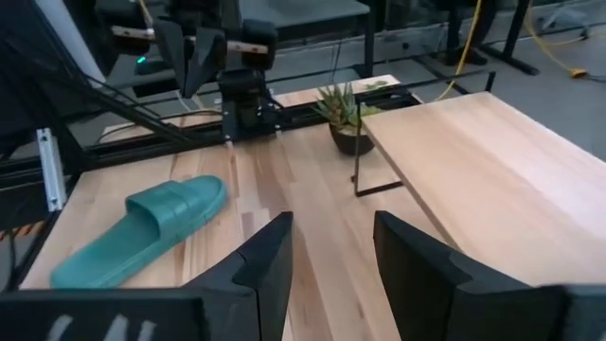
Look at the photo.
> The teal slide: left or right of the hand?
Left.
> Would the teal slide remain out ahead of the end effector after it moves 20 cm forward?
Yes.
